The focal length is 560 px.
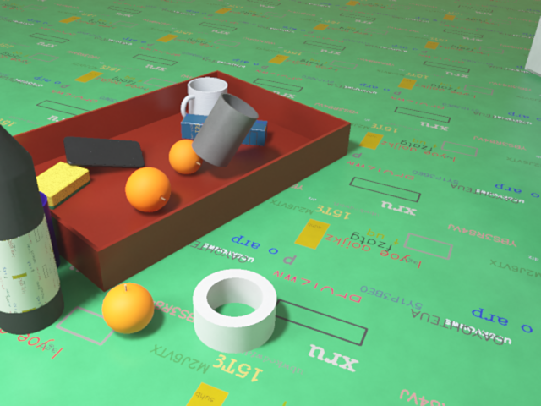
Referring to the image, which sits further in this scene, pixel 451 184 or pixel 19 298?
pixel 451 184

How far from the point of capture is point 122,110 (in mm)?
1188

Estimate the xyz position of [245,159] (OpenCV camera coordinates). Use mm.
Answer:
(-51, -89, 1143)

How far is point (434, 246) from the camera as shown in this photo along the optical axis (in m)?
0.930

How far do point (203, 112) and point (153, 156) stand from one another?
175 millimetres

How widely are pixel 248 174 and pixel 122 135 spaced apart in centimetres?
39.2

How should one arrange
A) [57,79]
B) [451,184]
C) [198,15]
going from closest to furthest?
[451,184], [57,79], [198,15]

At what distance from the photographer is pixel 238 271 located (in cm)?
78.4

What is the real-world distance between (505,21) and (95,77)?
5.109 ft

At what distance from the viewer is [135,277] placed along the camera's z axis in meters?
0.835

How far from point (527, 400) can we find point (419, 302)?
0.192 meters

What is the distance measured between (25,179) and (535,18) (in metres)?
2.163

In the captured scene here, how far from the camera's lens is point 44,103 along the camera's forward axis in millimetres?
1332

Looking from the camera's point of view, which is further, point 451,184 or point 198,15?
point 198,15

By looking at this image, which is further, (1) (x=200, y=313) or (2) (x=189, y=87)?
(2) (x=189, y=87)

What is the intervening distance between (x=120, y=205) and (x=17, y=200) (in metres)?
0.351

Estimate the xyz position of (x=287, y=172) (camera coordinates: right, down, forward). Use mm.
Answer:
(32, -58, 1039)

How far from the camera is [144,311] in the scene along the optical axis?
0.717 m

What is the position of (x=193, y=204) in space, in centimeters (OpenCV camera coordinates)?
(-12.0, 0.2, 87.4)

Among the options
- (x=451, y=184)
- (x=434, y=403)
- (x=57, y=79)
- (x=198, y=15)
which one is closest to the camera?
(x=434, y=403)

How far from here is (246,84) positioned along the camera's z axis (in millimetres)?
1300

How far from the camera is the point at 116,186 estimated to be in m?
1.036

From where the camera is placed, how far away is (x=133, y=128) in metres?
1.228
